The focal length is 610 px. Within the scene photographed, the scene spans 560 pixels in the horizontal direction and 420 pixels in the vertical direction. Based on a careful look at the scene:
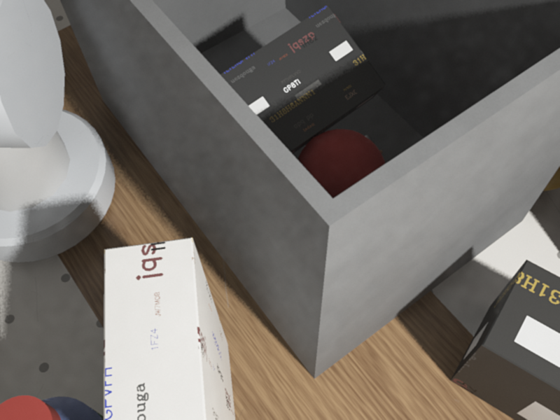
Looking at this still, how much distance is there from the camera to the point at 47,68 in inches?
14.98

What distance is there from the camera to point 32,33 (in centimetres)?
35.8

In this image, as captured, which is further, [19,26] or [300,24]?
[300,24]

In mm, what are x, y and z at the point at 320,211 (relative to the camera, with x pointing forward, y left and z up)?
(222, -15, 0)

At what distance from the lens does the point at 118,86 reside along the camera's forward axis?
42.7 centimetres

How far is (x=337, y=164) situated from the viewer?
37.5 centimetres

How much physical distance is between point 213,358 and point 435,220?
13.0cm

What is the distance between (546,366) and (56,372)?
310mm

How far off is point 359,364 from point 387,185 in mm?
220

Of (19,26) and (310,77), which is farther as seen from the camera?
(310,77)

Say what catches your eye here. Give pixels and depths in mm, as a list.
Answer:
- box (306, 79): 391 mm

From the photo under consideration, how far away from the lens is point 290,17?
57.2 centimetres

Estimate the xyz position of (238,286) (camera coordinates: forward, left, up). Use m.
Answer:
(0.444, 0.030, -0.056)

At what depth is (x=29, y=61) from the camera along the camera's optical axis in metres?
0.354

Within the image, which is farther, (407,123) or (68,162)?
(407,123)

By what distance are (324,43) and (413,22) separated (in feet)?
0.254

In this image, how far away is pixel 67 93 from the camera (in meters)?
0.538

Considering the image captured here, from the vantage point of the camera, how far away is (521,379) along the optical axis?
34.1cm
